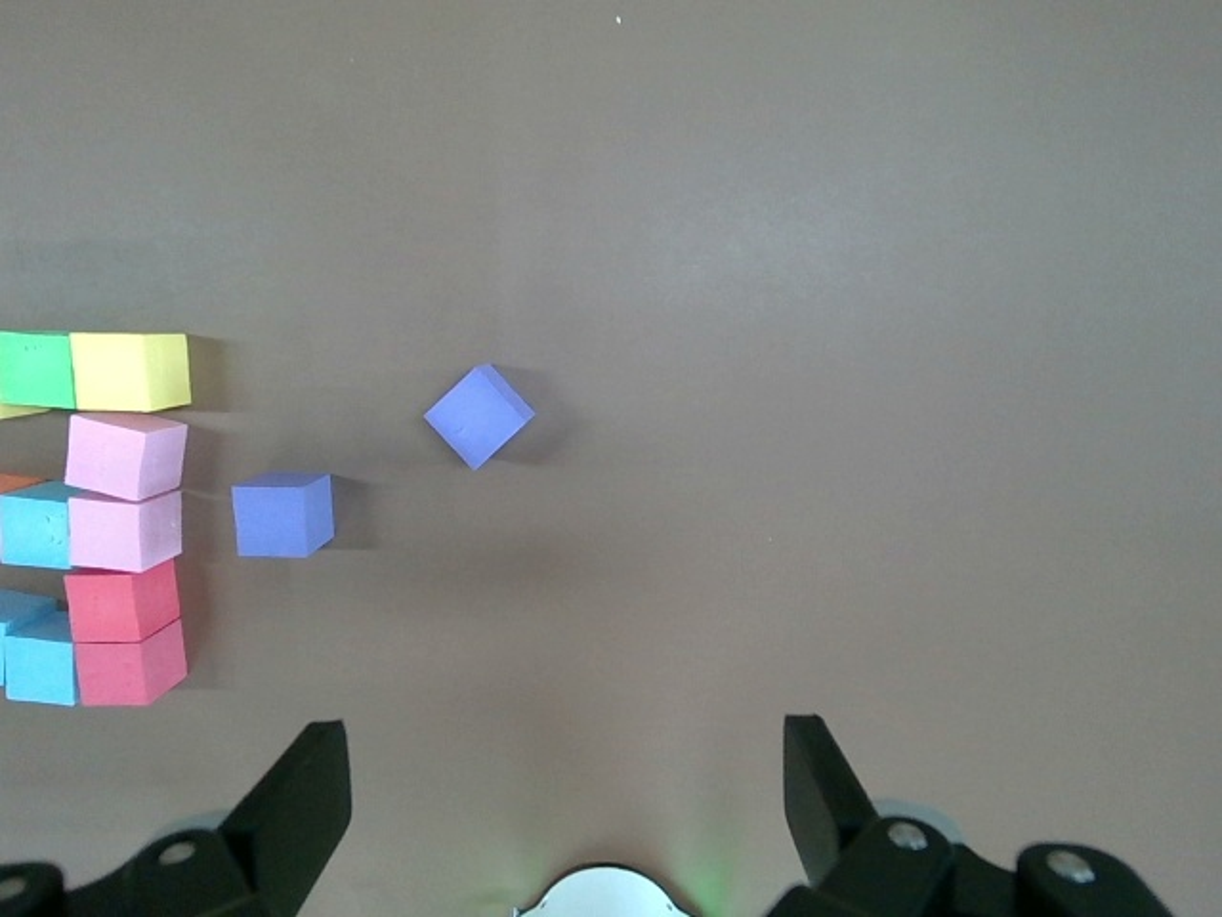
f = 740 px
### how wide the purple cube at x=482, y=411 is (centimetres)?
approximately 6.6 cm

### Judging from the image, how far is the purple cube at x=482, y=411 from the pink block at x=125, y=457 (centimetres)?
approximately 30.4 cm

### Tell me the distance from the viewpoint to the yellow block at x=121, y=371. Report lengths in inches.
approximately 23.3 in

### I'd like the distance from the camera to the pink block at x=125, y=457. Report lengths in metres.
approximately 0.608 m

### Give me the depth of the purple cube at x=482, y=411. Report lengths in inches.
approximately 23.3 in

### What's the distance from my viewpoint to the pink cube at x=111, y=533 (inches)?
approximately 24.4 in

